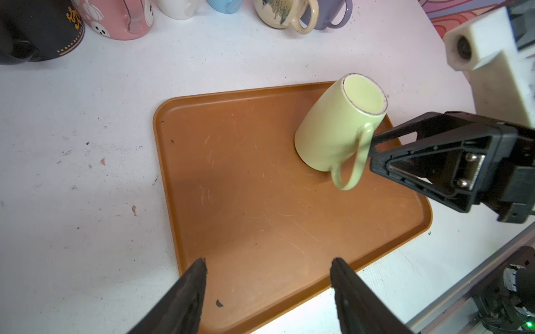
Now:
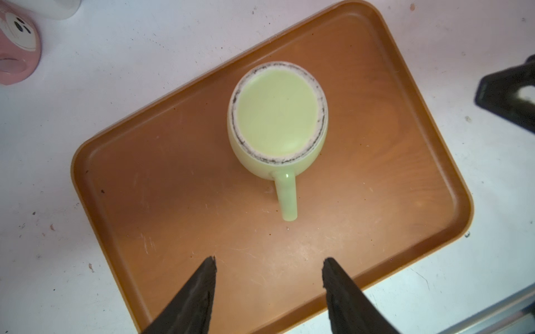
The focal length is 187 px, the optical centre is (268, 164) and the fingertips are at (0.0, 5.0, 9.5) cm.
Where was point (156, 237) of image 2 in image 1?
[215, 191]
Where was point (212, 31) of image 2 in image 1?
[280, 66]
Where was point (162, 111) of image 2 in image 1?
[240, 99]
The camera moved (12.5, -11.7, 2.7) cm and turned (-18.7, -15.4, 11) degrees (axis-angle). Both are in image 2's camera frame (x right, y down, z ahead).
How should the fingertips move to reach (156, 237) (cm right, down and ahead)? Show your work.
In image 1: (215, 191)
Lens distortion: small
Corrected for the turn = (215, 191) rotated by (18.7, 15.4, -11) degrees = (267, 134)
Shift in x = 267 - 156 = 111 px
Pixels from centre = 267 - 268 = -1 px
Depth = (focal length · move right - pixels from centre · move ahead) / shift = (187 · 12.5 - (-1) · 2.7) / 111 = (2337.5 - (-2.7)) / 111 = 2340.2 / 111 = 21.1 cm
Right of the camera ≈ -12.6 cm
Down from the camera ≈ 7.7 cm
Offset = (right, down, depth) - fingertips = (-12.6, 7.7, 21.1) - (0.0, 5.0, 9.5) = (-12.6, 2.7, 11.6) cm
Between the fingers? no
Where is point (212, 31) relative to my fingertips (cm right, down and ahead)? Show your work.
In image 1: (280, 66)
Lens distortion: small
Corrected for the turn = (280, 66) rotated by (18.7, 15.4, -11) degrees = (311, -47)
Shift in x = 311 - 212 = 99 px
Pixels from centre = 311 - 268 = 43 px
Depth = (focal length · move right - pixels from centre · move ahead) / shift = (187 · 12.5 - 43 · 2.7) / 99 = (2337.5 - 116.1) / 99 = 2221.4 / 99 = 22.4 cm
Right of the camera ≈ -6.7 cm
Down from the camera ≈ -14.9 cm
Offset = (right, down, depth) - fingertips = (-6.7, -14.9, 22.4) - (0.0, 5.0, 9.5) = (-6.7, -19.9, 12.9) cm
Between the fingers? no
